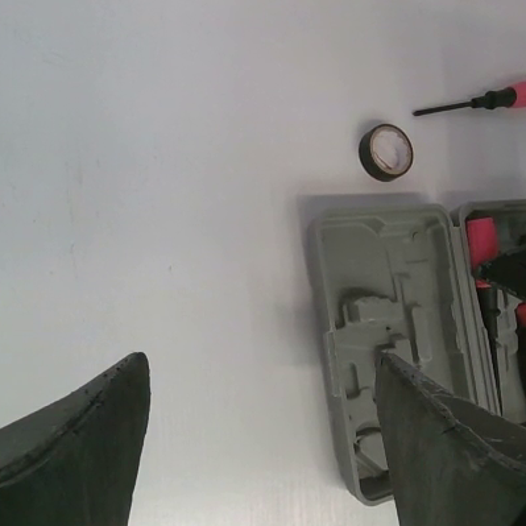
Suppose a camera move to centre the case at (392,280) is too small. Which side of centre will the case at (392,280) still be on, right or left?
Answer: right
Viewed in portrait after a clockwise quarter-turn, does the case at (392,280) lie toward the bottom or top?
Answer: bottom
